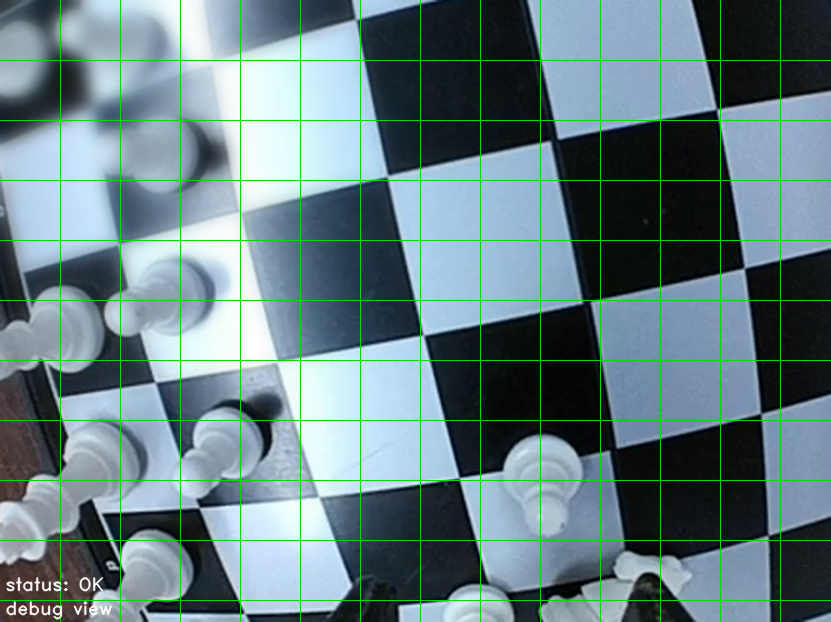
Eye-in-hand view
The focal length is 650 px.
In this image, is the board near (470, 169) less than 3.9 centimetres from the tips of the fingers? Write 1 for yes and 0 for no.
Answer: 0
